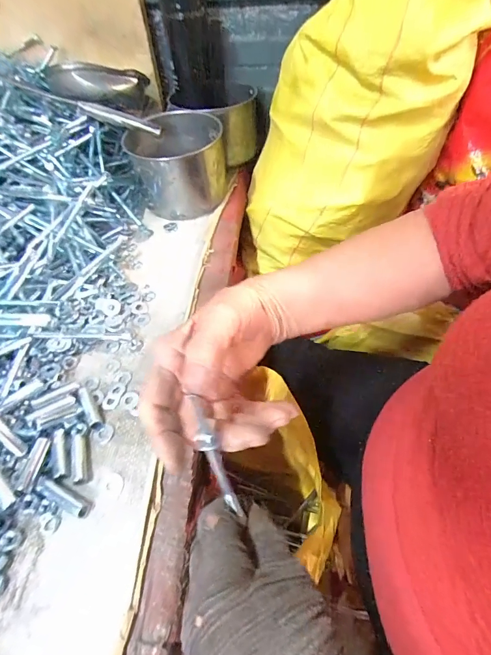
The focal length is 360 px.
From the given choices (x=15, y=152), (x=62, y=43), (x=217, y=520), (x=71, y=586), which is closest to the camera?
(x=217, y=520)

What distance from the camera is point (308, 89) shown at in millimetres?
456

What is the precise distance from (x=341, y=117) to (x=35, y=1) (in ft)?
1.411

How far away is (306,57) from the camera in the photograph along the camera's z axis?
434 millimetres

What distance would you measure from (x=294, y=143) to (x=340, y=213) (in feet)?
0.370

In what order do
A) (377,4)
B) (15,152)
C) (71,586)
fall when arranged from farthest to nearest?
(15,152), (377,4), (71,586)

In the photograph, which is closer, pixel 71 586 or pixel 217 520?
pixel 217 520

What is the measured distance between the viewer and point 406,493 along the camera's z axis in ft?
0.891

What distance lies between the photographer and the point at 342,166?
18.20 inches

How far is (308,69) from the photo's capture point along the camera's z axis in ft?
1.447

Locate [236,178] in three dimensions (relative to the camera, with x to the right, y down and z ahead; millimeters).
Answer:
(-15, -235, 574)

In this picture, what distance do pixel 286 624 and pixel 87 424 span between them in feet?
0.738

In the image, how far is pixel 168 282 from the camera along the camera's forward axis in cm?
44.1

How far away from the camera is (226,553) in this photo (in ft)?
0.694

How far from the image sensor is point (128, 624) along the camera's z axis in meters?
0.240

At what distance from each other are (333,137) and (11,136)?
0.407m

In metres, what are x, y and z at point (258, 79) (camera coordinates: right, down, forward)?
(0.021, -0.405, 0.596)

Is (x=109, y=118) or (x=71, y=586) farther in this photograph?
(x=109, y=118)

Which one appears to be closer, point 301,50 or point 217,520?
point 217,520

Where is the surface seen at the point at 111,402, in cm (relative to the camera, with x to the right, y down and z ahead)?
(-12.7, 7.1, 34.6)

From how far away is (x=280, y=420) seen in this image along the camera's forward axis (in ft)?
0.792

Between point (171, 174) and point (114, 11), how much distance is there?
248mm

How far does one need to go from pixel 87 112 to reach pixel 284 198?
0.927 ft
